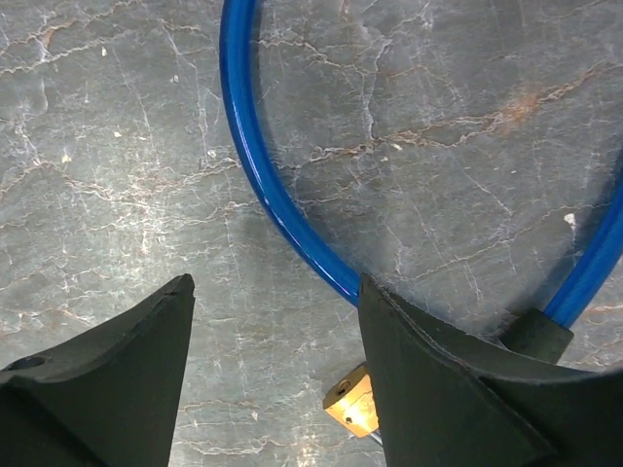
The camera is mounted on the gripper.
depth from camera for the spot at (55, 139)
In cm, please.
Roughly 17.3 cm.
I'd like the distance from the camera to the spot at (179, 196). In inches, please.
It's 7.2 in away.
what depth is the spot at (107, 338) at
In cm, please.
The spot at (107, 338) sits about 8.5 cm away.
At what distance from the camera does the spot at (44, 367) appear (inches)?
The camera is 2.6 in from the spot at (44, 367).
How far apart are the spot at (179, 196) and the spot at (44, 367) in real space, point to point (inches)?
About 4.9 in, straight-line.
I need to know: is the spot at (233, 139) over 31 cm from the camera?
No.
